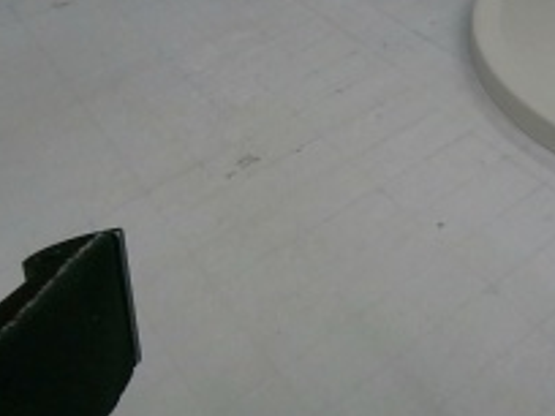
Query: Report the depth value at pixel (308, 169).
A: 12 cm
B: 23 cm
Result: B: 23 cm
Query: Work out which of pixel (273, 131) and pixel (450, 259) is closer to the camera.
A: pixel (273, 131)
B: pixel (450, 259)
Result: B: pixel (450, 259)
Query: What's the camera depth reading for pixel (161, 153)?
A: 51 cm
B: 26 cm
C: 13 cm
Result: B: 26 cm
